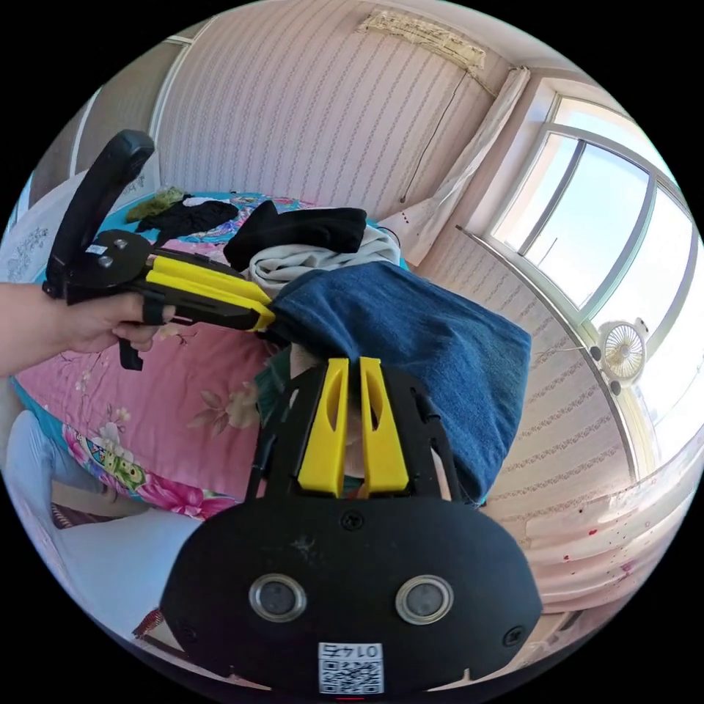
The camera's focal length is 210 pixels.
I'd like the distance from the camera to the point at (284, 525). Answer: It's about 0.043 meters away.
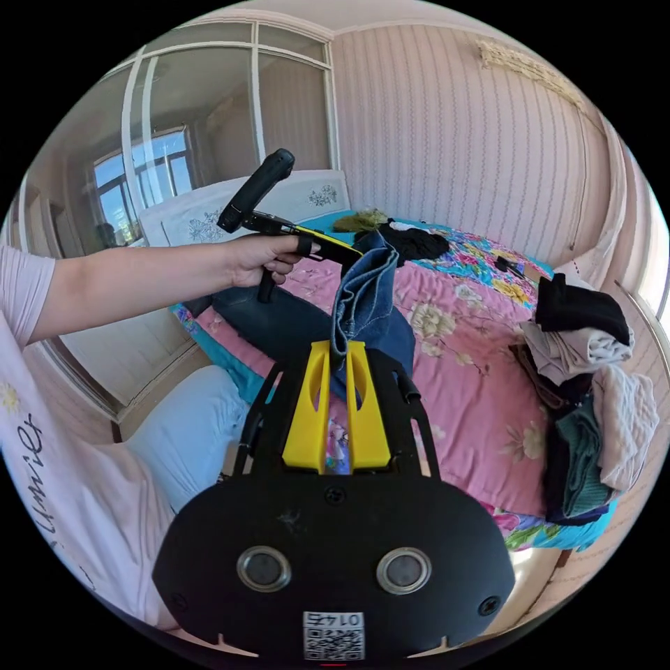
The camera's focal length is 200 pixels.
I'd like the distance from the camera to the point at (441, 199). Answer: It's about 1.423 meters away.
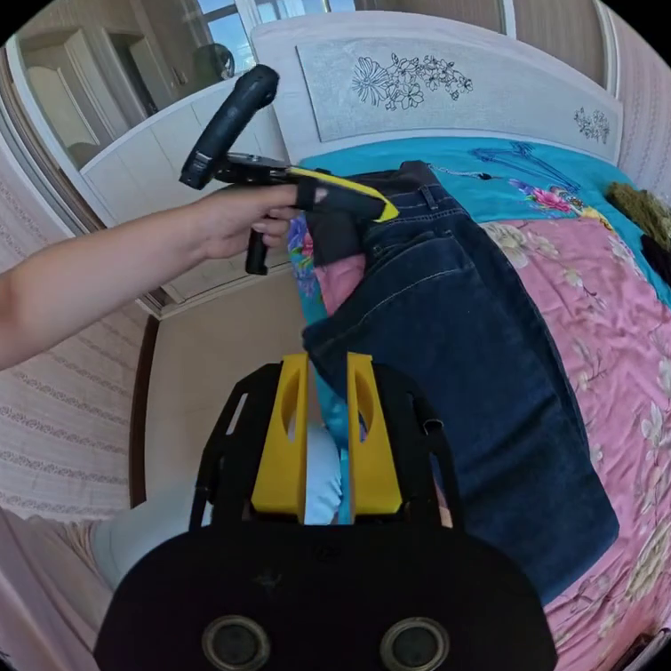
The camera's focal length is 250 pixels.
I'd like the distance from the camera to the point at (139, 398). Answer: It's about 1.016 meters away.
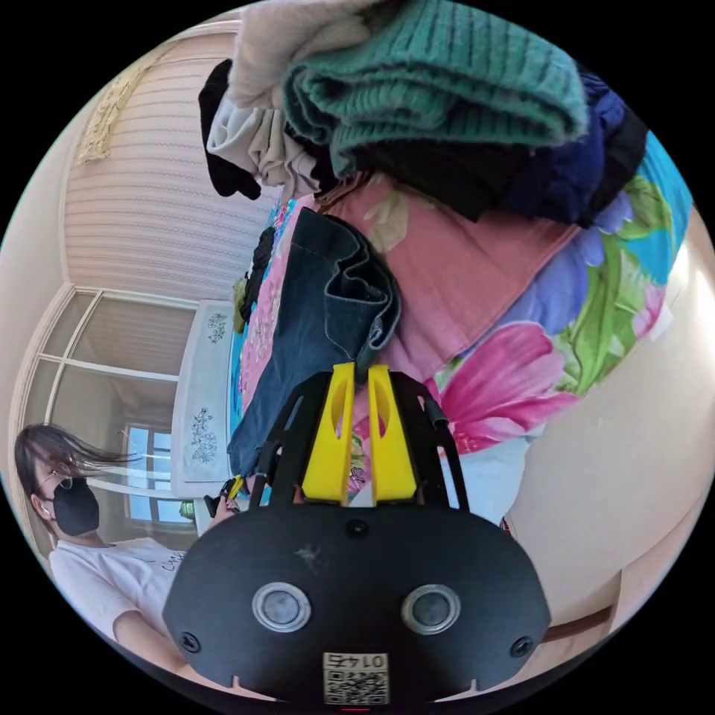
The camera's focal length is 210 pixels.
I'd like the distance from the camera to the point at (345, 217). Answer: It's about 0.300 meters away.
